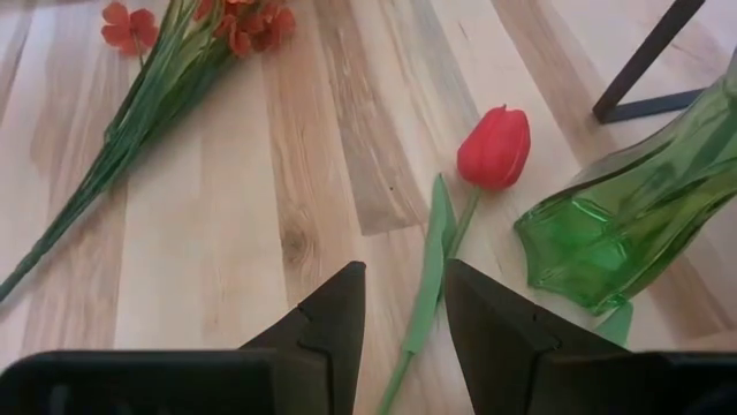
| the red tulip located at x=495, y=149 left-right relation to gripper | right |
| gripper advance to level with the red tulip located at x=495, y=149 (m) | 0.092 |
